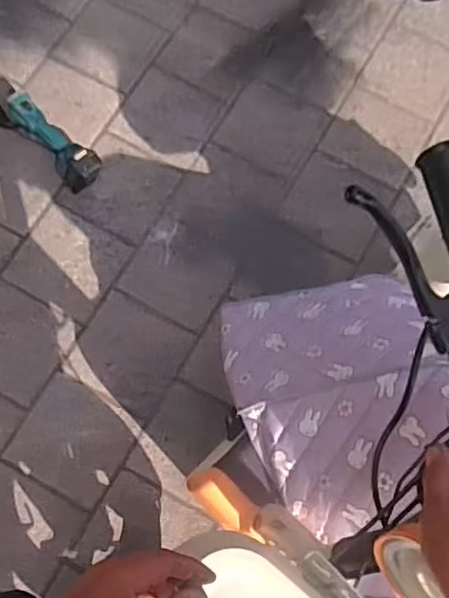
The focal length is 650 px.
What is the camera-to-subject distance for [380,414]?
1.042 metres

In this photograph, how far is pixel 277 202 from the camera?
1.814m

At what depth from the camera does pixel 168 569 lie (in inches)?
19.30

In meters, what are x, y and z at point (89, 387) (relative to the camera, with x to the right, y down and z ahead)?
(-0.322, 0.211, 1.507)

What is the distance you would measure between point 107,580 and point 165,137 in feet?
4.964

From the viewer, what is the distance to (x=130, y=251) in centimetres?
166.9

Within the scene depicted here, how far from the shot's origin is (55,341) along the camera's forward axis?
1.535 meters

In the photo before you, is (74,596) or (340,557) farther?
(340,557)

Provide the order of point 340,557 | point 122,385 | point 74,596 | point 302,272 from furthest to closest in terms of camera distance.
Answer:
point 302,272 → point 122,385 → point 340,557 → point 74,596

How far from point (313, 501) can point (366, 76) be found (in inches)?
53.08

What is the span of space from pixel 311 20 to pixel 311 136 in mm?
372

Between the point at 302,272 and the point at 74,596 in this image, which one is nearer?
the point at 74,596

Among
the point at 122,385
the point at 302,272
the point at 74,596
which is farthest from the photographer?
the point at 302,272

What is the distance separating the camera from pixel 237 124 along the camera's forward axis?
1.899 metres

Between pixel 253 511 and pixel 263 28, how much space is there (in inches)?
56.13

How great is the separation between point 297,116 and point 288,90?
0.085 m

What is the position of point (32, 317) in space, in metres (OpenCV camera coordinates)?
(-0.465, 0.048, 1.548)

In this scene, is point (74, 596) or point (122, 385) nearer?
point (74, 596)

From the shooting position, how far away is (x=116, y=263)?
1.652 m

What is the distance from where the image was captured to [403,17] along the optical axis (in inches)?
83.28

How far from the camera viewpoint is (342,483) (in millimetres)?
1052

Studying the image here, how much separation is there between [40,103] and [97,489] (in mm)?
1032

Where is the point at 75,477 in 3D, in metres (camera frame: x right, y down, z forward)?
(-0.339, 0.406, 1.409)
